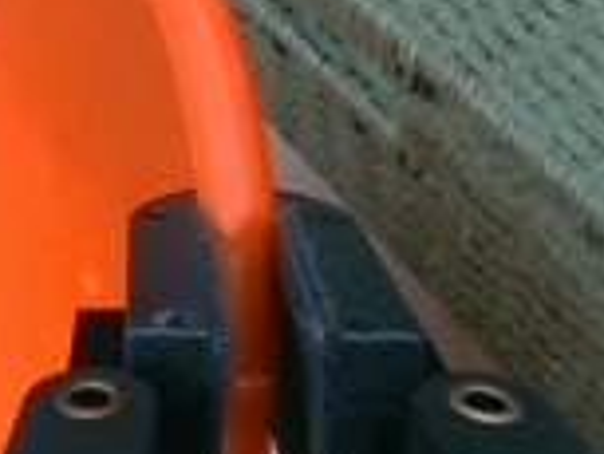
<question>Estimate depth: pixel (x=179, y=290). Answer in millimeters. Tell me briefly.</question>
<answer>The camera sees pixel (x=179, y=290) at a depth of 81 millimeters.</answer>
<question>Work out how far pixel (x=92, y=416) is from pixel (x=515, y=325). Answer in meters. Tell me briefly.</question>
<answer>A string stretched from pixel (x=92, y=416) to pixel (x=515, y=325) would measure 0.211 meters.</answer>
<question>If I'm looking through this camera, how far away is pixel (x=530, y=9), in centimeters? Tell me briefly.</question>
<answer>From where the picture was taken, pixel (x=530, y=9) is about 35.2 centimeters away.</answer>
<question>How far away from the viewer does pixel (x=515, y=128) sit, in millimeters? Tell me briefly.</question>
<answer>Along the camera's viewing axis, pixel (x=515, y=128) is 200 millimeters out.</answer>
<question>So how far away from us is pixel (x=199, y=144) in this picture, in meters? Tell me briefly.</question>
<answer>The range from the camera to pixel (x=199, y=144) is 0.099 meters.</answer>
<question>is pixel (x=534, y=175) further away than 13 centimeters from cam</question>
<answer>yes</answer>
